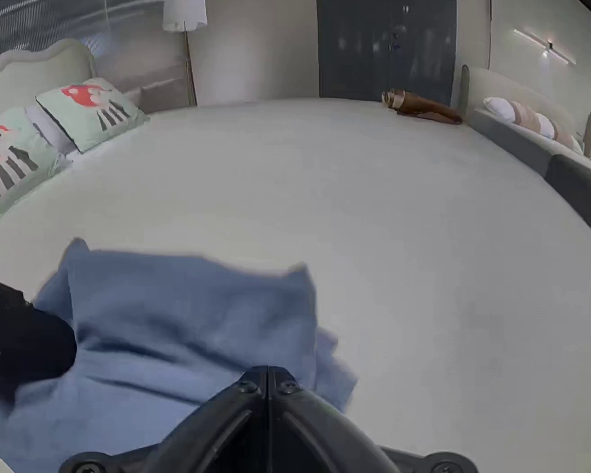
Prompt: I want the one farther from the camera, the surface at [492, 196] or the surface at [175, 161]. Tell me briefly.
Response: Farther: the surface at [175, 161]

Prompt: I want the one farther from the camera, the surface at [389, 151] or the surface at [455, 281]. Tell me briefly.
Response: Farther: the surface at [389, 151]

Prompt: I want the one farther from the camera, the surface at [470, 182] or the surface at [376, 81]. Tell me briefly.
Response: Farther: the surface at [376, 81]

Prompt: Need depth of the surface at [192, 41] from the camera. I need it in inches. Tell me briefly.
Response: The depth is 82.7 inches.

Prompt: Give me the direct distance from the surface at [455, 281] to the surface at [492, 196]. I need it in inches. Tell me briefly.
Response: I'd say 10.1 inches.

